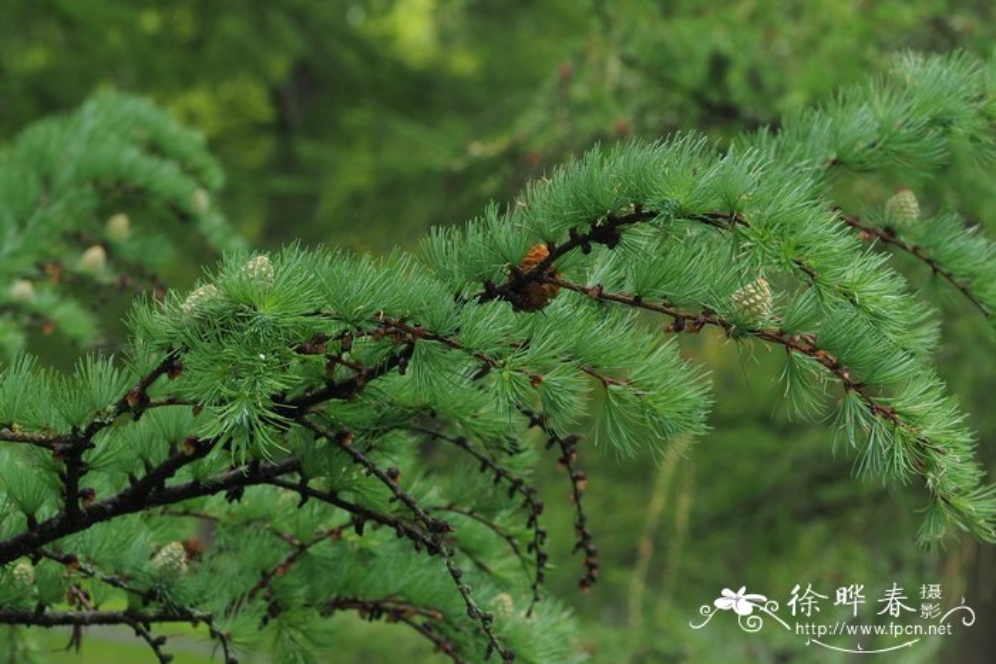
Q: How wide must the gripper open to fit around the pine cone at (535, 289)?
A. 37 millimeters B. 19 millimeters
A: B
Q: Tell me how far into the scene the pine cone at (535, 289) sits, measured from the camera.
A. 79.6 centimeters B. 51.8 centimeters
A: A
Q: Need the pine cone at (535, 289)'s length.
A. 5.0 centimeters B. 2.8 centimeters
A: B
